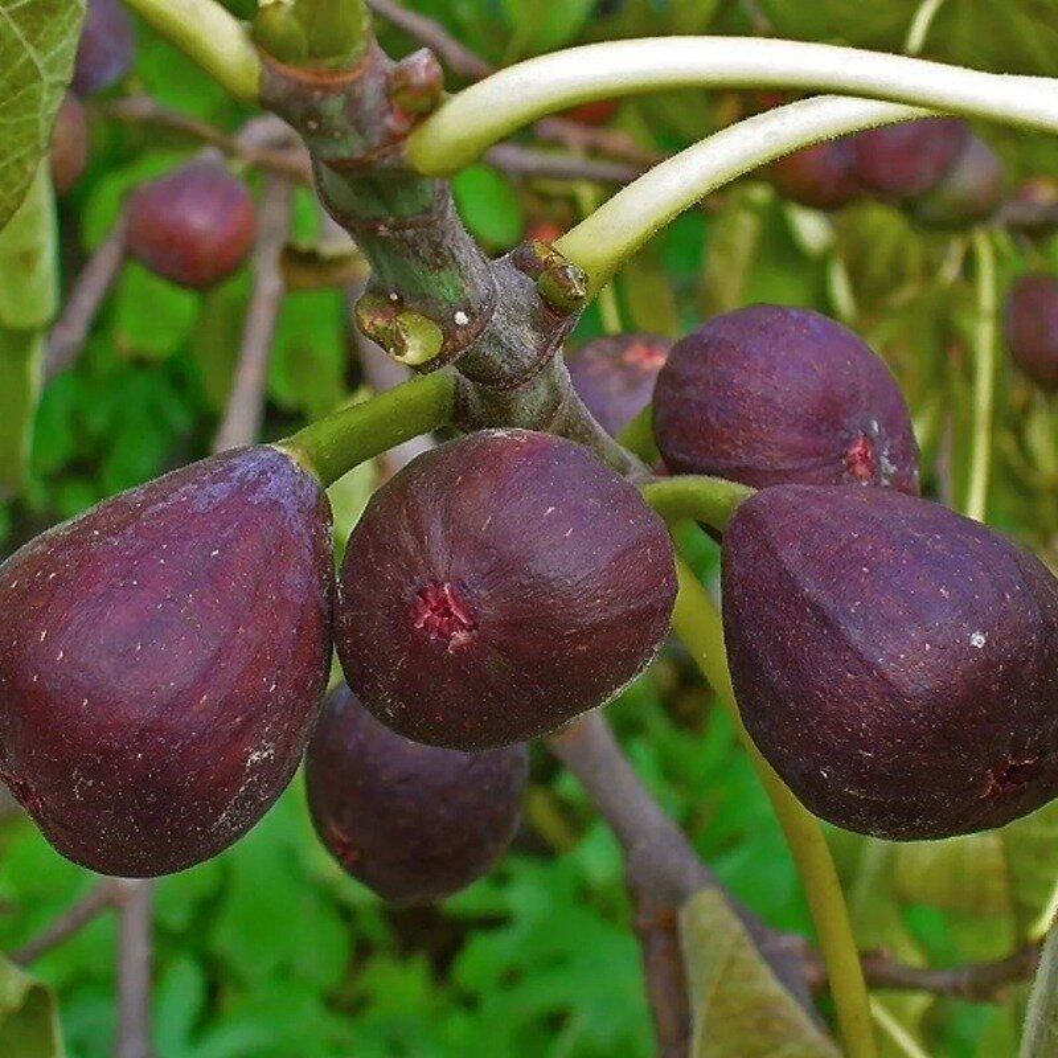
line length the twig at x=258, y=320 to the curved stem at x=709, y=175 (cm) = 31
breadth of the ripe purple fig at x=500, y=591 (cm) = 5
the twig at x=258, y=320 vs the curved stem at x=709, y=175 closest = curved stem
